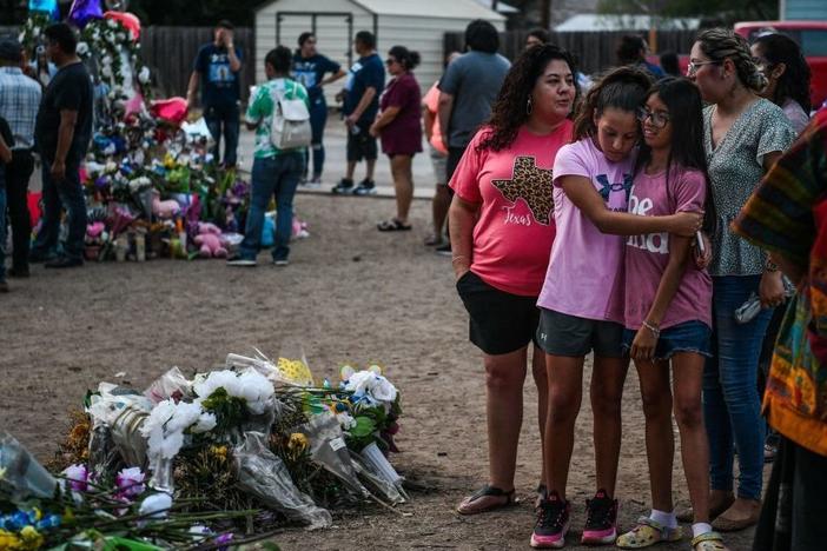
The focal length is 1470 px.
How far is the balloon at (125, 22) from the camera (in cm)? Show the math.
Edges: (105, 11), (139, 38)
True span ≈ 38.8 cm
Apparent span = √((139 − 105)² + (38 − 11)²) = 43 px
Distance from the camera = focal length × true span / apparent span = 1470 × 38.8 / 43 = 1326.4 cm
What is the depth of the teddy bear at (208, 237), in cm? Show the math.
Edges: (210, 223), (210, 257)
True span ≈ 29.7 cm
Apparent span = 257 − 223 = 34 px
Distance from the camera = focal length × true span / apparent span = 1470 × 29.7 / 34 = 1284.1 cm
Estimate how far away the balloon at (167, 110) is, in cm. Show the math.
Edges: (150, 110), (188, 110)
True span ≈ 34.9 cm
Apparent span = 188 − 150 = 38 px
Distance from the camera = focal length × true span / apparent span = 1470 × 34.9 / 38 = 1350.1 cm
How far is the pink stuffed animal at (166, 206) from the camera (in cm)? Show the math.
Edges: (151, 207), (181, 207)
True span ≈ 24.7 cm
Apparent span = 181 − 151 = 30 px
Distance from the camera = focal length × true span / apparent span = 1470 × 24.7 / 30 = 1210.3 cm
